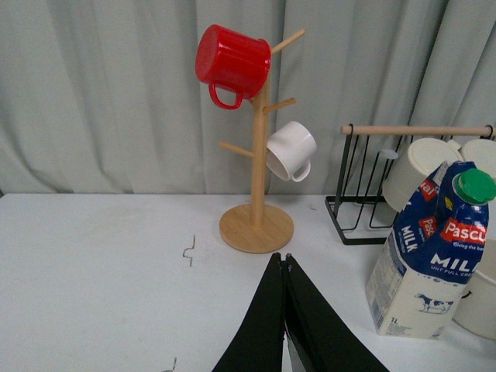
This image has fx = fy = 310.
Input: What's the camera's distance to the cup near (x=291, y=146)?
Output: 457 mm
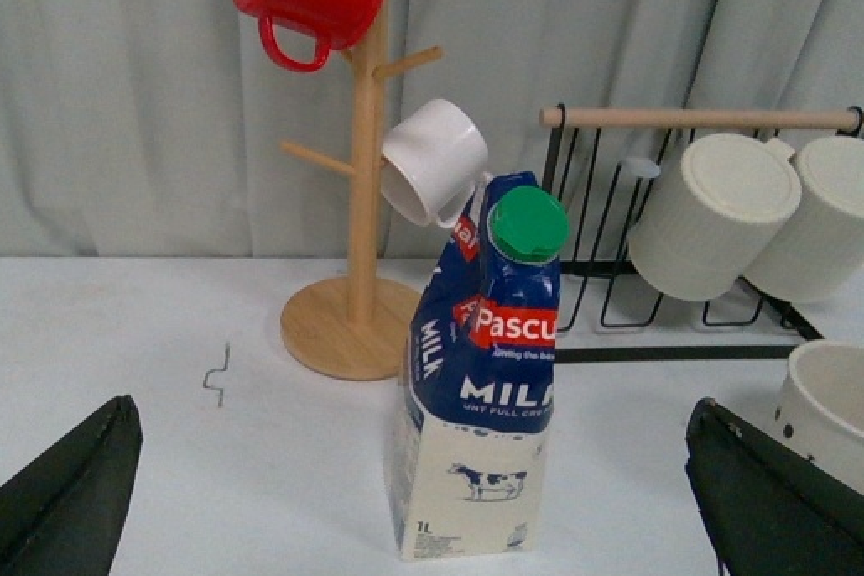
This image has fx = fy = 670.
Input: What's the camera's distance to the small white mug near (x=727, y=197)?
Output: 417 mm
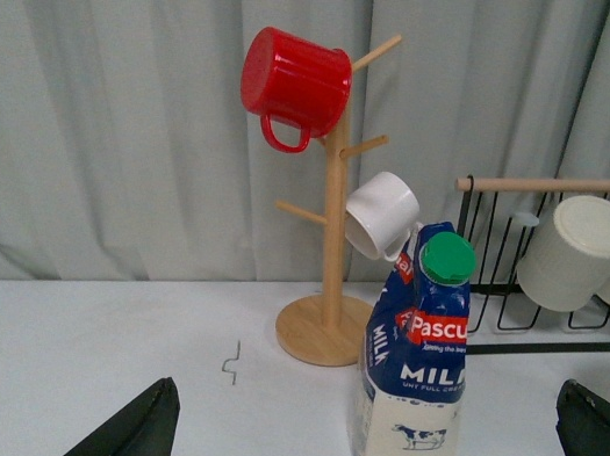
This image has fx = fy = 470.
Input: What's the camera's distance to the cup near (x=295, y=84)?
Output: 357 mm
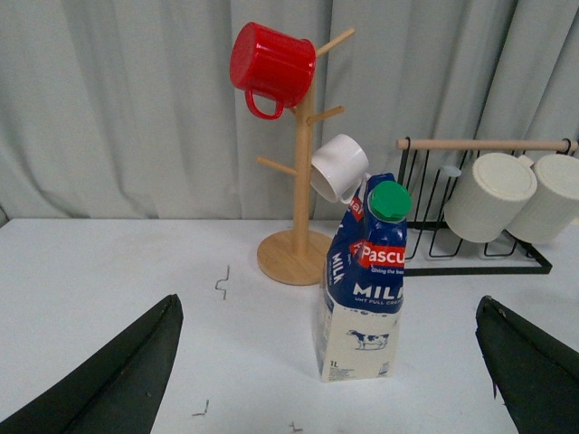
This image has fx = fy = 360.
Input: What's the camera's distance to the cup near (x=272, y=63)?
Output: 358 mm
